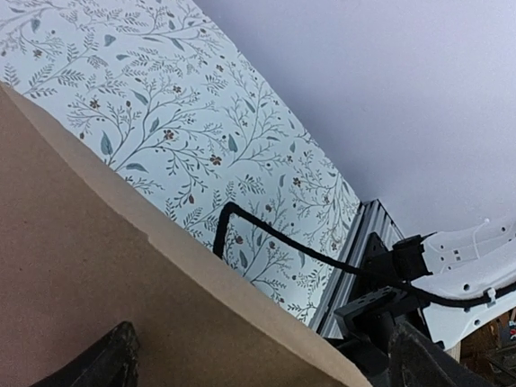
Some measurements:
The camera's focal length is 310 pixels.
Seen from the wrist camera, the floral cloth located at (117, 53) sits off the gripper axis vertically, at 10.1 cm up.
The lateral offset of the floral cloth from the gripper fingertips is 21.5 cm to the left.
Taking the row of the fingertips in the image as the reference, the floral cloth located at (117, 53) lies above it.
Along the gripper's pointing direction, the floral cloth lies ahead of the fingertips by 36.8 cm.
